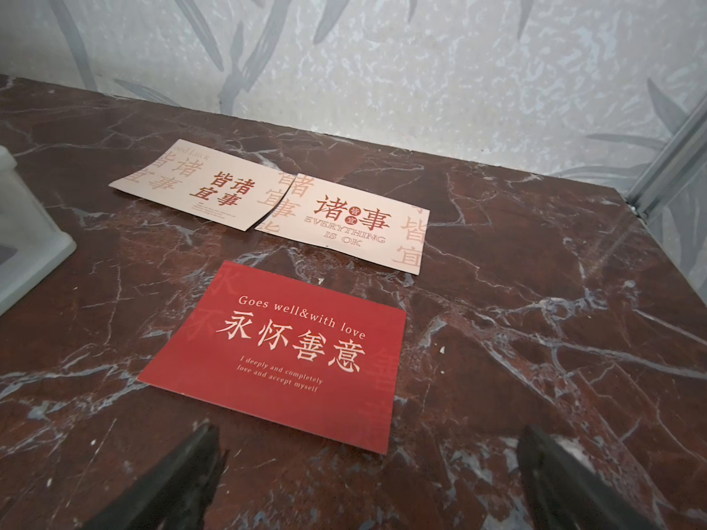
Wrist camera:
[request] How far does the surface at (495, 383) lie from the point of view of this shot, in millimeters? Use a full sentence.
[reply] The distance between the lens and the surface at (495, 383) is 193 mm.
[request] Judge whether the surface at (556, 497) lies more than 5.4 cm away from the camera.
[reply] yes
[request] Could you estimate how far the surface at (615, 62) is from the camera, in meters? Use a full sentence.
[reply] The z-distance from the camera to the surface at (615, 62) is 0.334 m.
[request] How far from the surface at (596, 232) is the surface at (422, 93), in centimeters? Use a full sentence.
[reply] The straight-line distance between the surface at (422, 93) and the surface at (596, 232) is 26.1 cm.
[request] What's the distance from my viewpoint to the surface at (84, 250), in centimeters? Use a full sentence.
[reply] The distance between the lens and the surface at (84, 250) is 23.9 cm.
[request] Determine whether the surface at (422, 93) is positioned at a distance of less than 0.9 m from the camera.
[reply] yes
